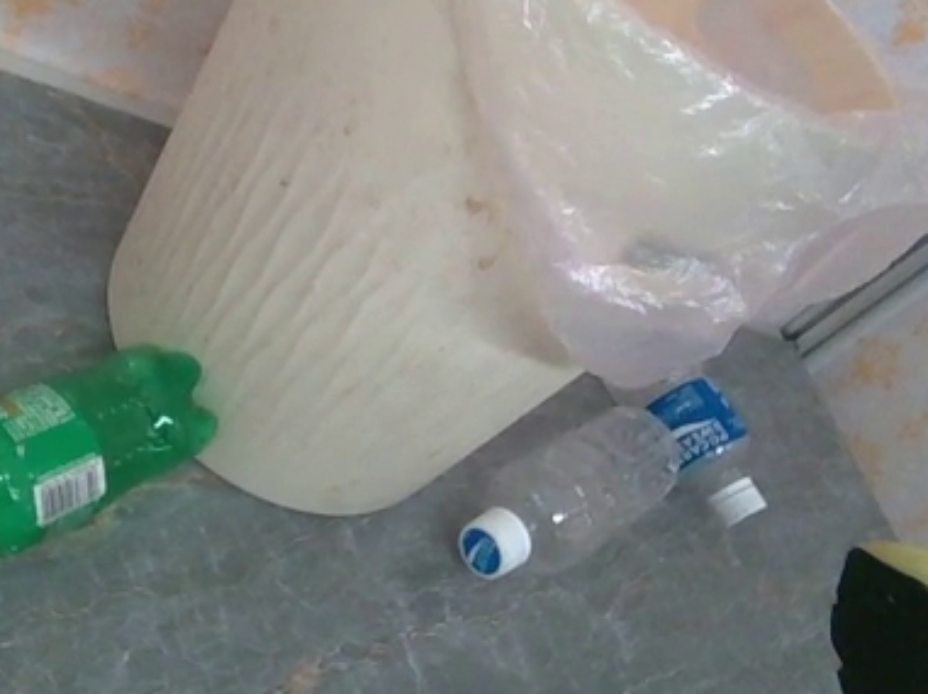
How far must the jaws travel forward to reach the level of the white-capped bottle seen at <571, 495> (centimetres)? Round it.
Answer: 33 centimetres.
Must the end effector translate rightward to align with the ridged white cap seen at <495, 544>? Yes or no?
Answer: Yes.
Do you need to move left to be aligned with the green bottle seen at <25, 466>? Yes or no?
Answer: Yes.
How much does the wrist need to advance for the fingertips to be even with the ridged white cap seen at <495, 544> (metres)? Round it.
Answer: 0.29 metres.
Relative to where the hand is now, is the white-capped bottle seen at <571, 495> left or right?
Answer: It's right for the white-capped bottle seen at <571, 495>.
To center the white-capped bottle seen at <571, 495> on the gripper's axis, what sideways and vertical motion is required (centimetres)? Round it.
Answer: The gripper should go 11 centimetres right and 27 centimetres down.
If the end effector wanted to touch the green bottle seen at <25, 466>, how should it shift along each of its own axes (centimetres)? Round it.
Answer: In the end effector's frame, the offset from the fingertips to the green bottle seen at <25, 466> is 12 centimetres left, 16 centimetres down and 21 centimetres forward.
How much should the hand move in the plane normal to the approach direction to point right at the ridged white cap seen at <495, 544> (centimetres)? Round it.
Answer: The alignment correction needed for the ridged white cap seen at <495, 544> in the gripper frame is 7 centimetres right and 27 centimetres down.
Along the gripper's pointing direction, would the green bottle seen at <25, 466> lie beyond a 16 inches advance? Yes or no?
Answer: No.
